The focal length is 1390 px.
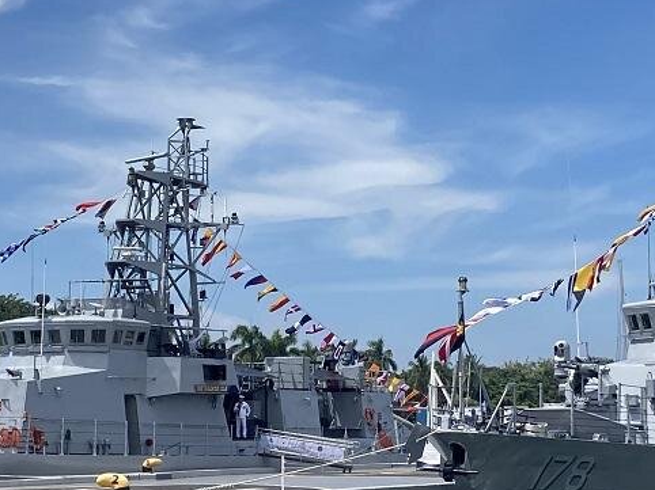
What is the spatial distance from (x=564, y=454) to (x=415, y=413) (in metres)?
31.5

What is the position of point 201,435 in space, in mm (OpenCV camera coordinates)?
(-4050, 6155, 45092)

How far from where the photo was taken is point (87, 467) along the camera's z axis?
130 ft

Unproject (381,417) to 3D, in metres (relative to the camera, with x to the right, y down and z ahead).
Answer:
(2.12, 6.81, 54.88)

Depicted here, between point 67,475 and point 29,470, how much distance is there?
1.15 m

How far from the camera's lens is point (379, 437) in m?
52.0

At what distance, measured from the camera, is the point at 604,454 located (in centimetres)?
3109

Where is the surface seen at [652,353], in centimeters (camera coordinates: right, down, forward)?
(931, 312, 3970)

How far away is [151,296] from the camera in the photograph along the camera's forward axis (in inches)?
1873

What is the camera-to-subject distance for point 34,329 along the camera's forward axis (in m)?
44.0

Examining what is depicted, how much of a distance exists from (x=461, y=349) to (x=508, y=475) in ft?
10.2

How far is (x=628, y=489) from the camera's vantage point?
31.7 metres

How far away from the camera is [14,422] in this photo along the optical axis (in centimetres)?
4047

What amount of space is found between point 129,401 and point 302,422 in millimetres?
7606

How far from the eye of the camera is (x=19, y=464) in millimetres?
38706

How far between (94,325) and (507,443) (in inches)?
693

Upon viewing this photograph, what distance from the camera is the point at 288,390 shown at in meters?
49.0
